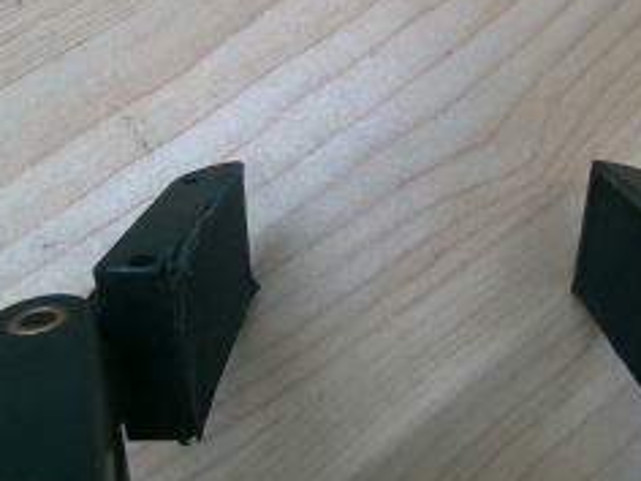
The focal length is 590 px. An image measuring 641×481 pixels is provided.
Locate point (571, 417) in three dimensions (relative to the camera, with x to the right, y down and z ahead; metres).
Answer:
(0.042, 0.030, 0.096)

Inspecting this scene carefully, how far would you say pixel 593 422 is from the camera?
0.312 feet

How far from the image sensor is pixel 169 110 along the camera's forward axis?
0.120 meters

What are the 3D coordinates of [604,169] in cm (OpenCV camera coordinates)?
(4.4, -1.1, 8.6)

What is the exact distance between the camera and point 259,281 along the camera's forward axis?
10.8 cm

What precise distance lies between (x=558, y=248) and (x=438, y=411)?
37 millimetres

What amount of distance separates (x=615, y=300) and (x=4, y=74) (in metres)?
0.123

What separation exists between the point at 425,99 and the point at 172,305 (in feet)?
0.229

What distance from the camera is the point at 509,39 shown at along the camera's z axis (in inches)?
4.69

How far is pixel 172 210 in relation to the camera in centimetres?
8.2

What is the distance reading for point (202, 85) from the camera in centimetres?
12.1

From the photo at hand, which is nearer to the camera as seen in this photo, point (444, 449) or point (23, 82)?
point (444, 449)

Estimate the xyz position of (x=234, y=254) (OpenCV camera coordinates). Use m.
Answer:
(-0.013, 0.002, 0.091)

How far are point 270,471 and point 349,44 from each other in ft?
0.272

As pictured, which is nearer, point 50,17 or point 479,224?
point 479,224

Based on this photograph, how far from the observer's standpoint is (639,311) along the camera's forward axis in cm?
7.7

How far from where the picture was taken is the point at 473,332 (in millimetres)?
102

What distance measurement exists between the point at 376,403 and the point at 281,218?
3.7 cm

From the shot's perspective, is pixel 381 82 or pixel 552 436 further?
pixel 381 82

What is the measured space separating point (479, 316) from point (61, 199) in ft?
0.264

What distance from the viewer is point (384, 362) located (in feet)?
0.332
